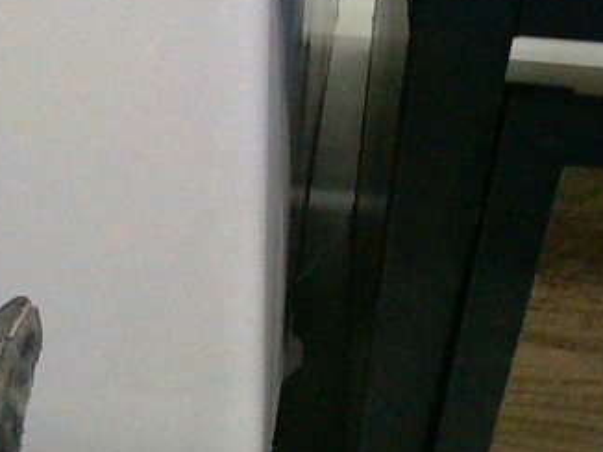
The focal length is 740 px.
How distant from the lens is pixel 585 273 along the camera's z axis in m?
0.368

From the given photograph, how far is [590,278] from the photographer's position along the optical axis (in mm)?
370

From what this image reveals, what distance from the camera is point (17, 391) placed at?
93 millimetres

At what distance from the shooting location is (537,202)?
0.323 m

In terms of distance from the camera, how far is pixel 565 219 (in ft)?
1.139

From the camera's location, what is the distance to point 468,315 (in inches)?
14.24

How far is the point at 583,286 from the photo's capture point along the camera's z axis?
0.373 metres

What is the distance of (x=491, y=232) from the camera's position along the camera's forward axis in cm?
33.2

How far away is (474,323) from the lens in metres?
0.365
